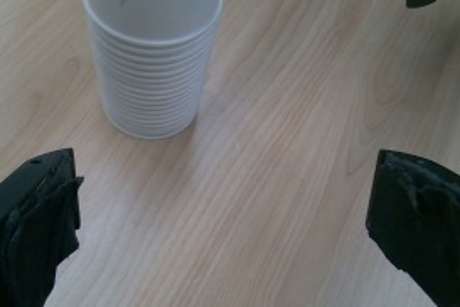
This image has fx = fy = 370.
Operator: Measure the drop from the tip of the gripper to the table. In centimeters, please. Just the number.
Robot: 13
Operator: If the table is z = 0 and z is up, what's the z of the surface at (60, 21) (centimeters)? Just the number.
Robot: 0
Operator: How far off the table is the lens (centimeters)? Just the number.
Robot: 23
